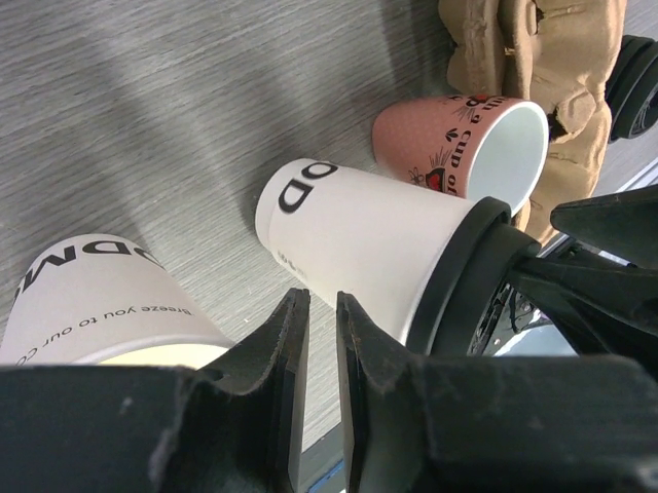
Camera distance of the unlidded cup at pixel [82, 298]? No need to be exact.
The depth of the unlidded cup at pixel [82, 298] is 13 centimetres.
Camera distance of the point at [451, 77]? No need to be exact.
The depth of the point at [451, 77] is 27 centimetres.
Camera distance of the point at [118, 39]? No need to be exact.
The depth of the point at [118, 39] is 17 centimetres.
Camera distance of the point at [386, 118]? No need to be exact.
The depth of the point at [386, 118] is 25 centimetres.
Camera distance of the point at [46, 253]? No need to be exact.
The depth of the point at [46, 253] is 18 centimetres.
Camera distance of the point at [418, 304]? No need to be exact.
The depth of the point at [418, 304] is 15 centimetres.
